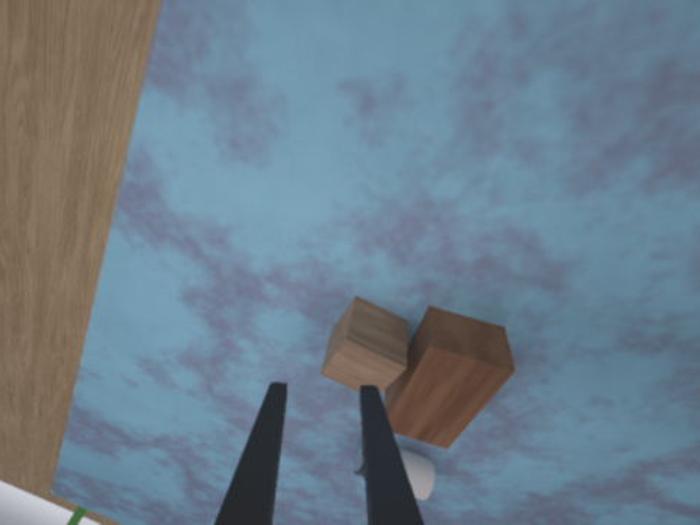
Prompt: Camera-wise, the block at <448, 376> or point <66, 229>, which is closer? Return JSON.
Response: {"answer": "block at <448, 376>"}

Prompt: In this image, is point <165, 72> over 80 millimeters away from the camera? Return JSON.
Response: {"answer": true}

Prompt: Give me the depth of point <591, 228>. (Unit: millimetres) No need to be exact. Return JSON.
Response: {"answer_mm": 151}

Prompt: Please tell me the depth of point <578, 391> as seen from the camera. (Unit: millimetres) No need to be exact. Return JSON.
Response: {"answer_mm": 206}

